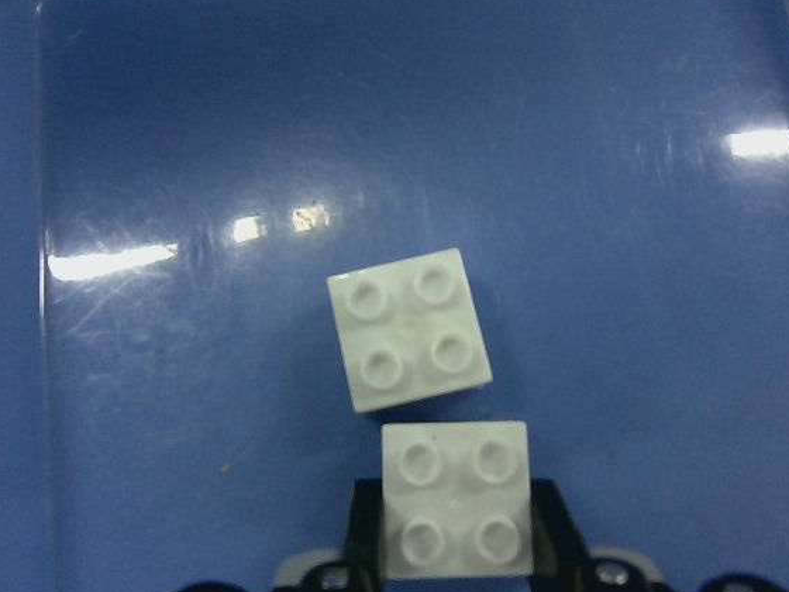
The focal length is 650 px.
Would you mind estimating how wide the held block located at 455,501 is? Round it. Write numbers in words.
Answer: three centimetres
